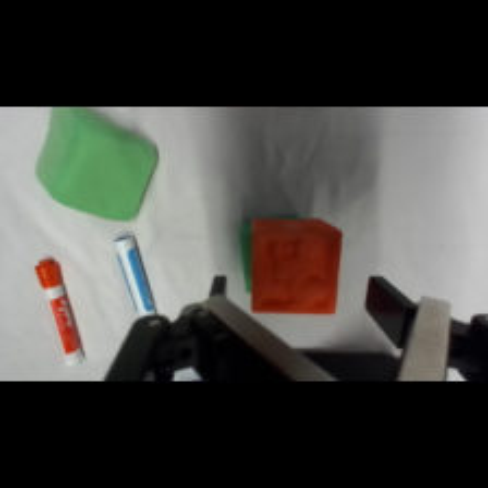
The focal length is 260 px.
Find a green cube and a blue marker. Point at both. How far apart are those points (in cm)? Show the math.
Green cube: pixel (88, 164), depth ≈ 20.6 cm
Blue marker: pixel (127, 251), depth ≈ 25.3 cm
Difference across the image ≈ 7.0 cm
Depth difference = 25.3 - 20.6 = 4.7 cm
Straight-line distance = √(difference across the image² + depth difference²) = √(7.0² + 4.7²) = 8.4 cm
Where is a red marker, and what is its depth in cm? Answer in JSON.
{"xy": [49, 271], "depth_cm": 26.7}
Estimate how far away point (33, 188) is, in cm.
25.5
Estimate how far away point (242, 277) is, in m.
0.270
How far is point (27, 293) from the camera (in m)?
0.285
